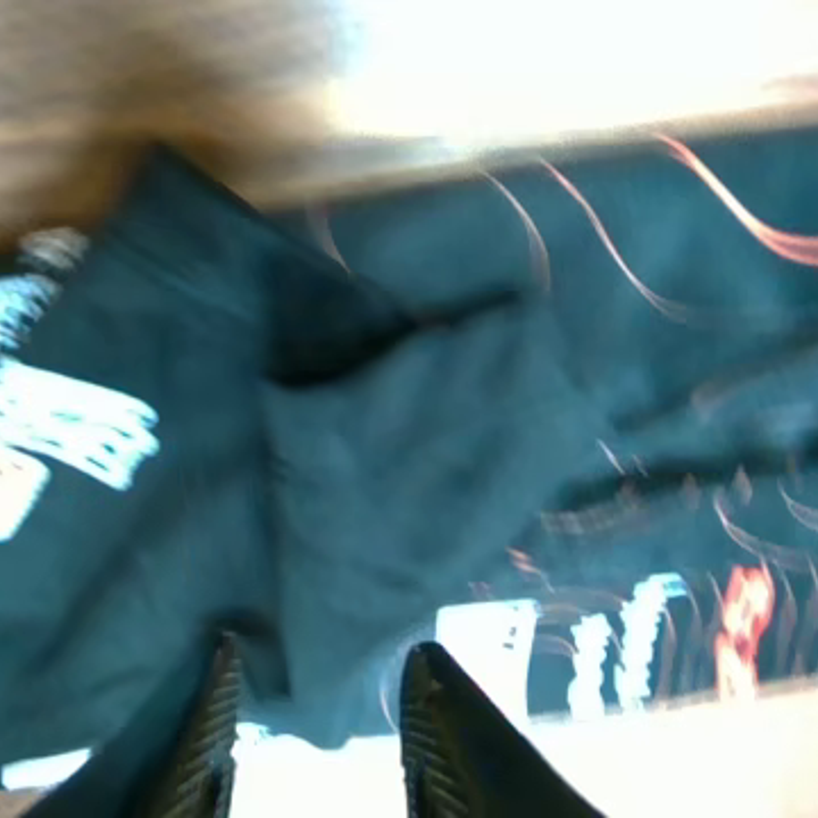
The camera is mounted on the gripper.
Would moving the gripper 1 inch in its pointing direction leave it still before the dark garment located at (326,444)?
1. No
2. Yes
2

